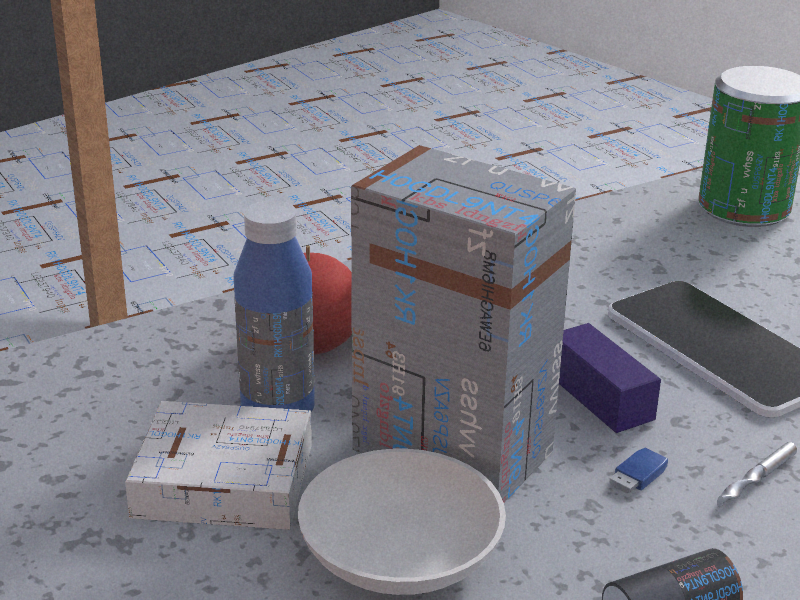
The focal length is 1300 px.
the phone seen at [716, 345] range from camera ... 86 cm
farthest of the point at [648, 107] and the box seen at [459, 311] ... the point at [648, 107]
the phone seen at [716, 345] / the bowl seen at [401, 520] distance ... 27 cm
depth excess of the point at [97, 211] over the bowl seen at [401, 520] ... 170 cm
